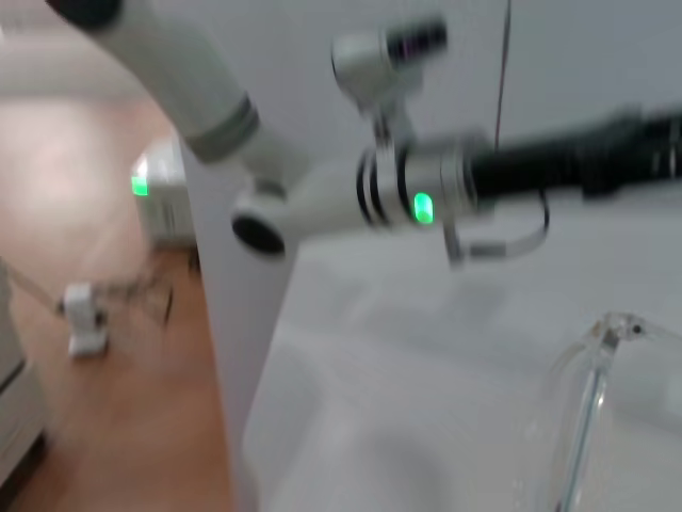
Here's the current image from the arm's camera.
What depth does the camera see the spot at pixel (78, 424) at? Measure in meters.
approx. 1.416 m
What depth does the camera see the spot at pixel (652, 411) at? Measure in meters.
approx. 0.483 m
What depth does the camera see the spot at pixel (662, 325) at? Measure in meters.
approx. 0.584 m
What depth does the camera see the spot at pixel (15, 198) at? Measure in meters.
approx. 2.464 m
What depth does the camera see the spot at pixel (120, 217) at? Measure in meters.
approx. 2.335 m
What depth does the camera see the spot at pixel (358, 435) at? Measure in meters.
approx. 0.466 m
